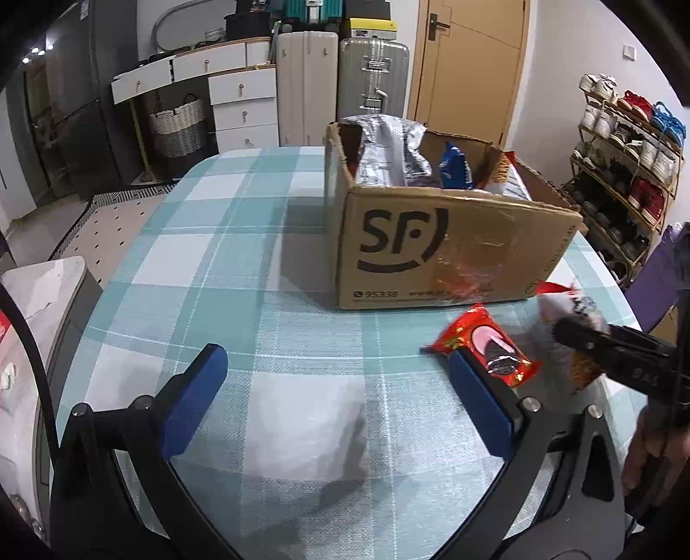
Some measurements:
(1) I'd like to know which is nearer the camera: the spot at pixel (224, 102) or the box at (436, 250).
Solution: the box at (436, 250)
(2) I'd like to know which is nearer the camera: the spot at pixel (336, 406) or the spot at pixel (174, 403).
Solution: the spot at pixel (174, 403)
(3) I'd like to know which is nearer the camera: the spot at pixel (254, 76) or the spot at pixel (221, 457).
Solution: the spot at pixel (221, 457)
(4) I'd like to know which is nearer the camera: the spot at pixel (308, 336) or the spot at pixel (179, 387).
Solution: the spot at pixel (179, 387)
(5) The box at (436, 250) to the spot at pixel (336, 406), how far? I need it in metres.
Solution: around 0.125 m
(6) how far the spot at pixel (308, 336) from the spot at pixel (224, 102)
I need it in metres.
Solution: around 1.576 m
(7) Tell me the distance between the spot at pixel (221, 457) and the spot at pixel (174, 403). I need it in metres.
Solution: around 0.107 m
